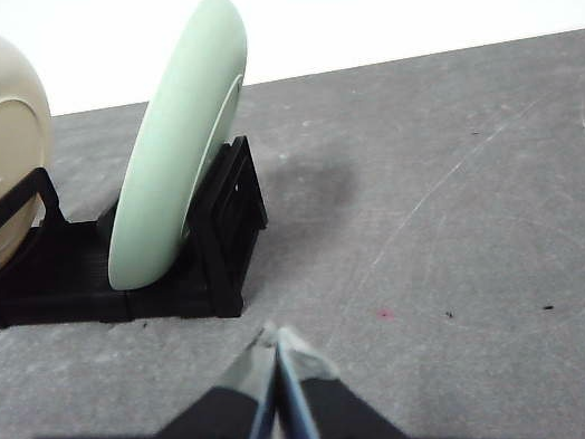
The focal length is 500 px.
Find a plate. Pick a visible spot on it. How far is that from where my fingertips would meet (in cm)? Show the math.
Where the fingertips would meet: at (277, 340), depth ≈ 13.4 cm
Plate: at (185, 124), depth ≈ 24.6 cm
Ahead = object depth - fingertip depth = 24.6 - 13.4 = 11.2 cm
Right of the fingertips ≈ -4.5 cm
Down from the fingertips ≈ -8.4 cm
Distance = √(ahead² + right² + down²) = √(11.2² + (-4.5)² + (-8.4)²) = 14.7 cm
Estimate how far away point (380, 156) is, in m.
0.480
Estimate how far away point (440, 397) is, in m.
0.250
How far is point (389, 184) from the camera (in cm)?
43.2
